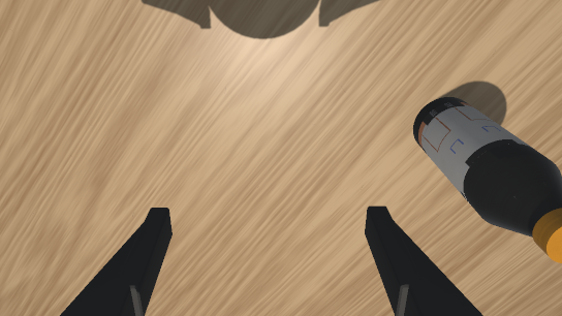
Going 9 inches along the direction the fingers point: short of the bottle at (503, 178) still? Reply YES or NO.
NO
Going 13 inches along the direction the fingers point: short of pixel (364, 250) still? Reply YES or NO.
NO
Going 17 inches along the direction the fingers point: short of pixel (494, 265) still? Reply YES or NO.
NO
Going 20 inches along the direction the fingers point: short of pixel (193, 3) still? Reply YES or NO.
NO
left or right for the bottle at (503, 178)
Right
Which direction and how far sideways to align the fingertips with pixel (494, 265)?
Right: 0.262 metres
